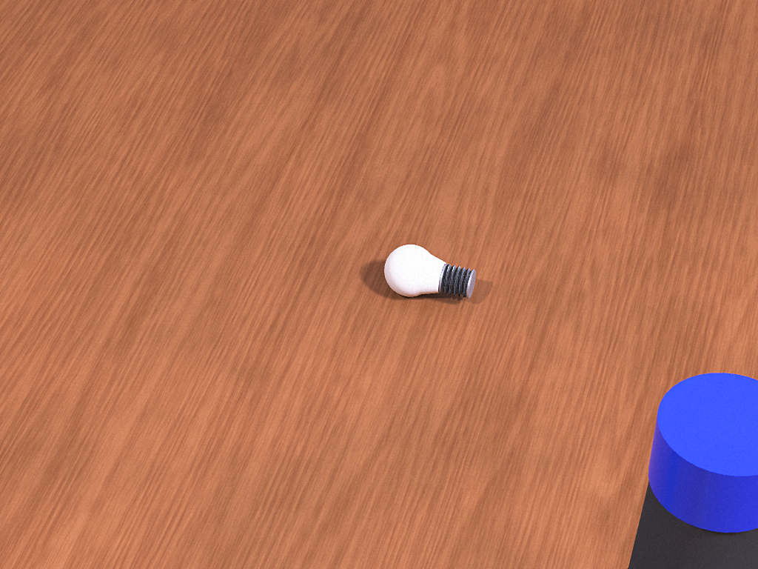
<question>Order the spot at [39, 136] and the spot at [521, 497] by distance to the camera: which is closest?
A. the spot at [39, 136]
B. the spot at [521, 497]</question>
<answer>B</answer>
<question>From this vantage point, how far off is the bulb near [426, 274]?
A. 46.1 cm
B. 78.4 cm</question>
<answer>B</answer>
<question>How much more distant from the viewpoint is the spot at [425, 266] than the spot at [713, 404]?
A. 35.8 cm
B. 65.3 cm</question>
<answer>A</answer>
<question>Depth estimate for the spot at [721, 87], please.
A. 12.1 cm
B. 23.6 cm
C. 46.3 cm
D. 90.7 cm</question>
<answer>D</answer>
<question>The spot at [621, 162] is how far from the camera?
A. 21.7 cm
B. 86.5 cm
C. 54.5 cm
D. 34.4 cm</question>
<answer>B</answer>
